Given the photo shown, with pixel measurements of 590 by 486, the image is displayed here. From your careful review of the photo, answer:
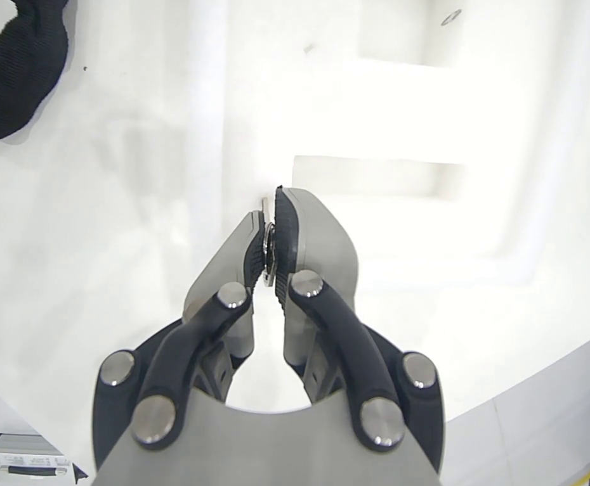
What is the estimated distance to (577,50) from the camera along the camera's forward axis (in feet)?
0.49

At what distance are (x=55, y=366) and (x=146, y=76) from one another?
20.5 cm

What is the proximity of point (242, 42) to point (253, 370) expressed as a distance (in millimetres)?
218

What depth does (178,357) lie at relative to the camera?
0.229ft

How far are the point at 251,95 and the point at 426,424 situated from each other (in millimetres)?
132

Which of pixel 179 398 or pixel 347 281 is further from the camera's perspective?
pixel 347 281

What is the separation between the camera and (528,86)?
0.15 meters

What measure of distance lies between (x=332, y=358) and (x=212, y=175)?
3.95 inches

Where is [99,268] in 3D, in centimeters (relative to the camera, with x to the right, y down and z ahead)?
(-12.5, 1.7, 18.6)

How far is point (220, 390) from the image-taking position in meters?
0.08

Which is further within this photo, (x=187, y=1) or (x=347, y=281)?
(x=187, y=1)

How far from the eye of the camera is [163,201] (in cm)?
17.7

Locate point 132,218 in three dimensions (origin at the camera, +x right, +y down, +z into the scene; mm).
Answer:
(-99, -14, 177)

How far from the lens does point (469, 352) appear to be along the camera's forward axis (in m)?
0.27

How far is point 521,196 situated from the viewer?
178mm

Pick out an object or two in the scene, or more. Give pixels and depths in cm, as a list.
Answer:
- key (268, 252): 11.9 cm

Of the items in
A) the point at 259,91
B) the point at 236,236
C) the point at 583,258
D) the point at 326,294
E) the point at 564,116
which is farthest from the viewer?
the point at 583,258

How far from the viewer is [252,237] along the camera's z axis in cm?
10.7
